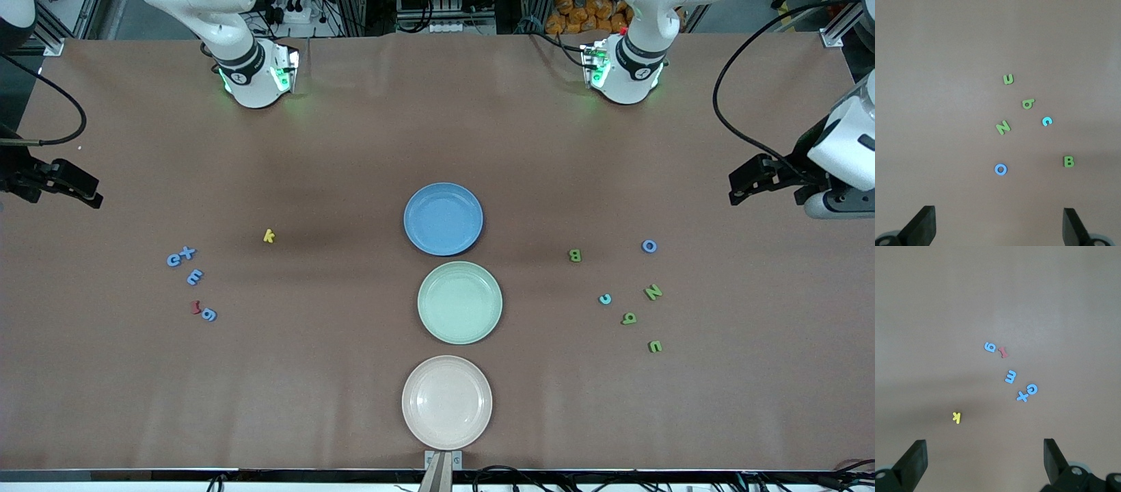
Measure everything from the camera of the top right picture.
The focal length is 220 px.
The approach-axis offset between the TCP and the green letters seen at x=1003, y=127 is 43.0 cm.
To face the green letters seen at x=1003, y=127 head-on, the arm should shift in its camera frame up.
